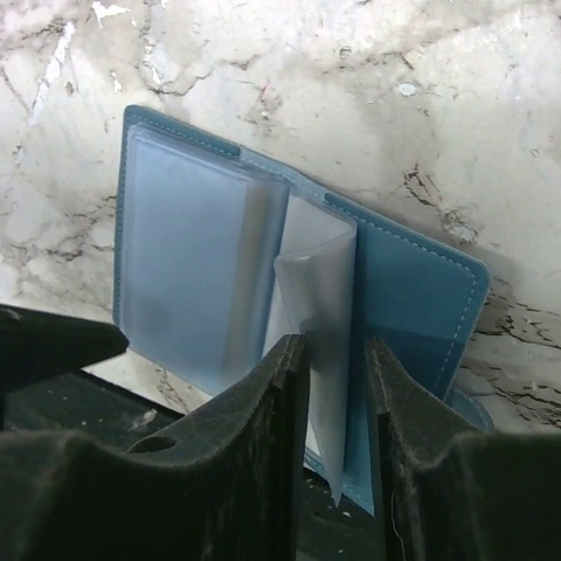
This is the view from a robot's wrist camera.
How far are the gripper fingertips from the teal-blue card holder located at (417, 293)?

~2.9 cm.

